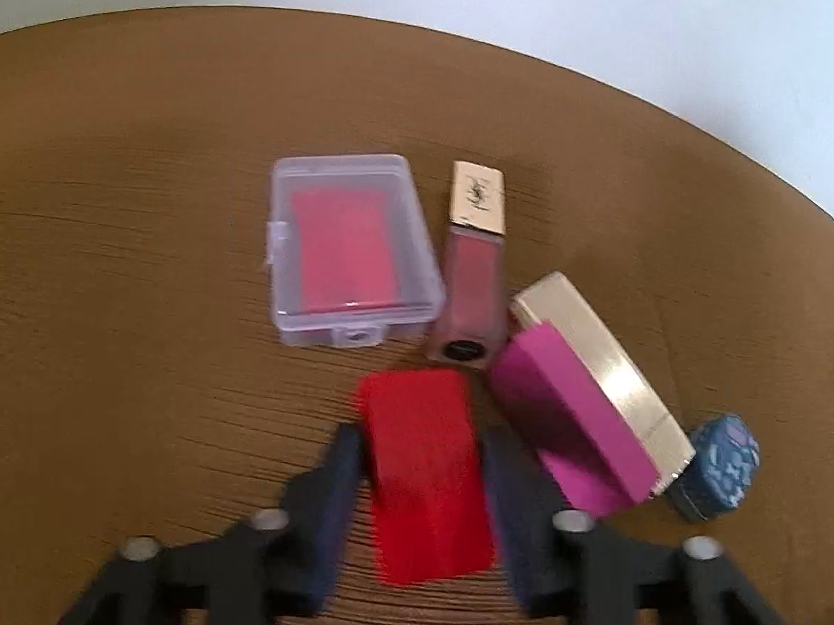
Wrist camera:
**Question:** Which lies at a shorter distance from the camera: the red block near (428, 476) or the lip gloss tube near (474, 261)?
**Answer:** the red block

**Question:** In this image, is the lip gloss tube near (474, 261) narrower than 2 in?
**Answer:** yep

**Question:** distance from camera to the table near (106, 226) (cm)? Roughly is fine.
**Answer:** about 16 cm

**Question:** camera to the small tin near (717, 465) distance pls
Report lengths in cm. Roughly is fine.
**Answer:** about 14 cm

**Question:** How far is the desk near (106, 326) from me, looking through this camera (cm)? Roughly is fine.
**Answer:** about 14 cm

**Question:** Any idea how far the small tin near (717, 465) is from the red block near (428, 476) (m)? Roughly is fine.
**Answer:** about 0.12 m

